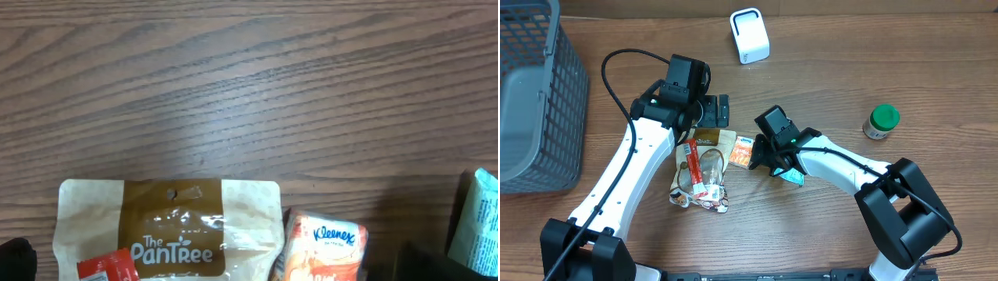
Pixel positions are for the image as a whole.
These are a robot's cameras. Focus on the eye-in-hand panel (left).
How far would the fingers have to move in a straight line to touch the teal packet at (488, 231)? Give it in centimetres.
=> 25.2 cm.
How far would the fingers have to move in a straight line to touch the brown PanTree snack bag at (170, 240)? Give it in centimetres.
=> 13.6 cm.
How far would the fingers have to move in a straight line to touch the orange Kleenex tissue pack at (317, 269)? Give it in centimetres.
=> 15.5 cm.
